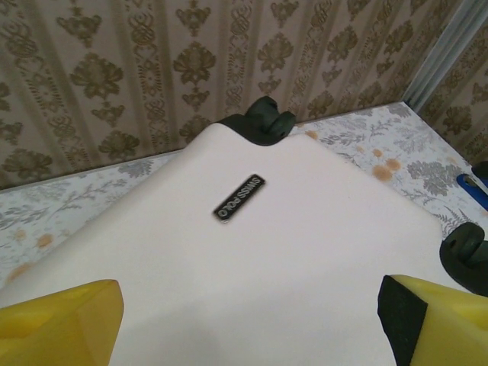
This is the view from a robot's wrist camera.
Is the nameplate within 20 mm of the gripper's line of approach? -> No
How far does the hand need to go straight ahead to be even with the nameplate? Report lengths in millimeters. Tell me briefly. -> Along the gripper's pointing direction, the nameplate lies ahead of the fingertips by 144 mm.
